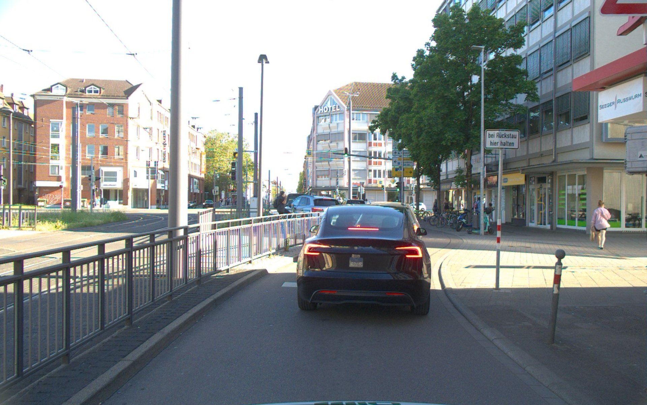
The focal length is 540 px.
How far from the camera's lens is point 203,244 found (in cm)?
888

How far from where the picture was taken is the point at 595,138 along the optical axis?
1006 inches

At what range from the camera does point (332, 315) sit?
681 cm

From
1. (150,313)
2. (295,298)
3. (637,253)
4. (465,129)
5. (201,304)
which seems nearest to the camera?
(150,313)

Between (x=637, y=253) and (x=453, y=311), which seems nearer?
(x=453, y=311)

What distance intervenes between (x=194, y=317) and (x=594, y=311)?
5.34 meters

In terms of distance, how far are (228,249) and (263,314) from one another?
3182 millimetres

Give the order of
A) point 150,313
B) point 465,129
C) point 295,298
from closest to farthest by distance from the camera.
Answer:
point 150,313 < point 295,298 < point 465,129

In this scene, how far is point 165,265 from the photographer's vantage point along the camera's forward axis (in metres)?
7.15

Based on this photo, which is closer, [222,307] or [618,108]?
[222,307]

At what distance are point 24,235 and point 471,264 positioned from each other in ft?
53.0

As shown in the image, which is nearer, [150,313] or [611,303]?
[150,313]

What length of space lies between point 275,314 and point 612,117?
630 centimetres

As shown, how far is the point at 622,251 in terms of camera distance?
1819 centimetres

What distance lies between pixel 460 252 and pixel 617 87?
786 cm

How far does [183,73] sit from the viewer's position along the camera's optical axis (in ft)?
31.7

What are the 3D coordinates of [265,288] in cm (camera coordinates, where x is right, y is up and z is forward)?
(-110, -145, 938)

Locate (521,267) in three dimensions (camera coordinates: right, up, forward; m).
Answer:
(4.48, -1.50, 12.67)

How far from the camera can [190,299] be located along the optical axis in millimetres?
7540

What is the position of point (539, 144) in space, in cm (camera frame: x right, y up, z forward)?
(1219, 299, 3153)

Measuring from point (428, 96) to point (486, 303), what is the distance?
24901 millimetres

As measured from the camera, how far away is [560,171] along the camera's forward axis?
28.8 m

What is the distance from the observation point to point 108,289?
5423mm
